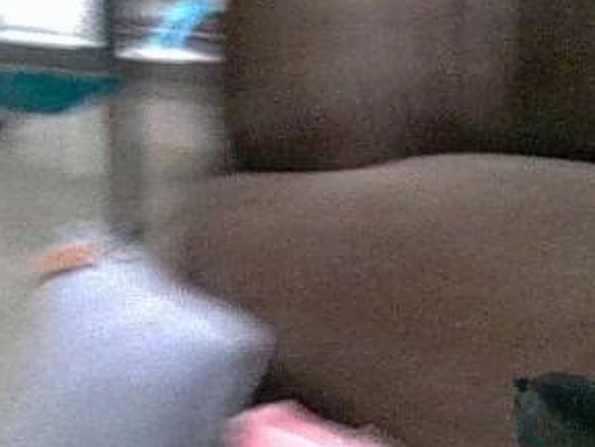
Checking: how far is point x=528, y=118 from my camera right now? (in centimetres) 91.9 cm
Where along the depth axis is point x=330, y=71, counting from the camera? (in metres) 0.829 m
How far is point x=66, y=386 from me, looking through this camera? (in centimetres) 56.8 cm
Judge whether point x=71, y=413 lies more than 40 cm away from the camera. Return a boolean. True
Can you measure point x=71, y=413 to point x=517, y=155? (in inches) 22.4 in
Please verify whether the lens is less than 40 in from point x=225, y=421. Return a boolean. True
